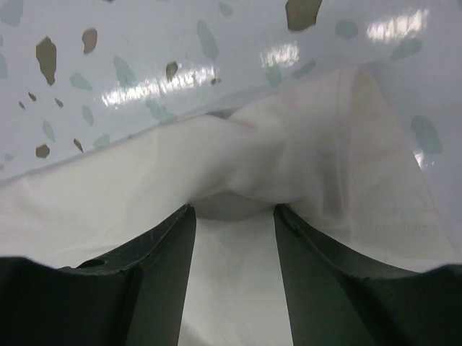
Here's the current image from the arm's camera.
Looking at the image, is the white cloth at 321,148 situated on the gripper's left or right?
Right, that's it.
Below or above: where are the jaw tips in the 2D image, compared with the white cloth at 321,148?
The jaw tips appear below the white cloth at 321,148 in the 2D image.
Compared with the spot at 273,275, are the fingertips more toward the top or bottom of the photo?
The fingertips are nearer the top of the photo than the spot at 273,275.
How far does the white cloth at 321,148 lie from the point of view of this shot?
Close to 0.131 meters.
